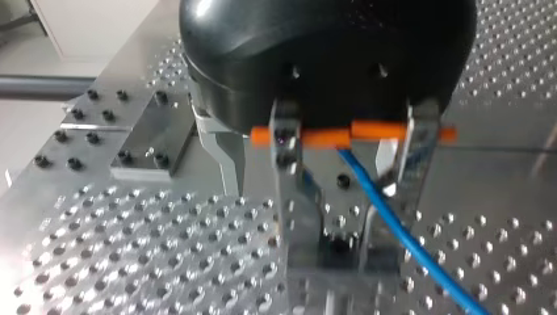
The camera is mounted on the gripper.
From where the picture was taken, the point at 62,127 is about 14 inches away.
In this image, the depth of the point at 126,22 is roughly 64 inches.
The distance between the lens and the point at 34,112 is 62 inches.
